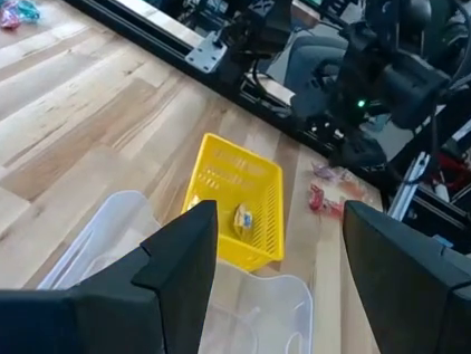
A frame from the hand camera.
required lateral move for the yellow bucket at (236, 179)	left
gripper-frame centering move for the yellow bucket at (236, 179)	3.3 centimeters left / 13.8 centimeters down
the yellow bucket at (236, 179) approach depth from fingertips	34.7 centimeters
